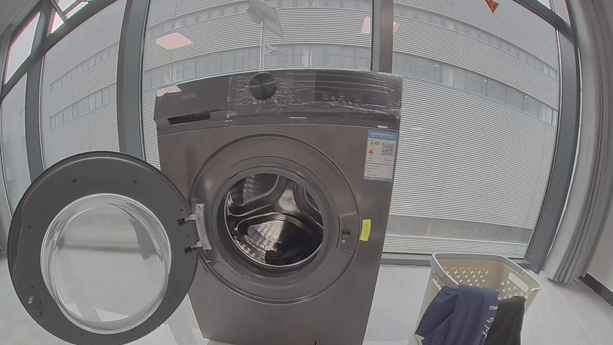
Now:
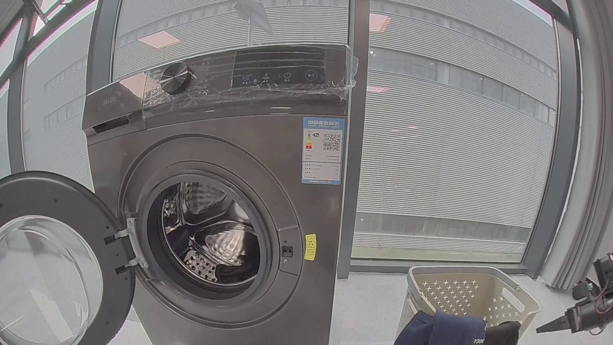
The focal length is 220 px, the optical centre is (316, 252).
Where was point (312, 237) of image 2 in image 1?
[367, 221]
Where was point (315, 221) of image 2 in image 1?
[370, 210]
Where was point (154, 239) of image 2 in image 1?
[221, 223]
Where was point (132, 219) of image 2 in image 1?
[201, 205]
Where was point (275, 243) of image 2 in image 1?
[336, 226]
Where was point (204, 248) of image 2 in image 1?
[246, 237]
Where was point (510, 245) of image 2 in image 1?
[514, 246]
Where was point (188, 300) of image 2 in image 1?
[247, 279]
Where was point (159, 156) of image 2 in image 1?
[239, 150]
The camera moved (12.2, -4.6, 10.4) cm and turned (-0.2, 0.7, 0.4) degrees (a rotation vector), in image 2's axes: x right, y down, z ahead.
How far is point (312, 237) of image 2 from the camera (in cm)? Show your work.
Same point in image 1: (367, 221)
Lens distortion: small
Without the rotation = (367, 221) rotated by (0.2, -0.7, -0.4) degrees = (364, 220)
Shift in x = 364 - 312 = 52 px
Pixels from centre = 364 - 316 = 48 px
Depth = (focal length · move right - pixels from centre · move ahead) / shift = (220 · 12.2 - 48 · 10.4) / 52 = (2684 - 499.2) / 52 = 2184.8 / 52 = 42.0 cm
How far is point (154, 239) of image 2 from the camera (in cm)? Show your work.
Same point in image 1: (221, 223)
Lens distortion: too large to triangulate
Depth by eye ≈ 46.0 cm
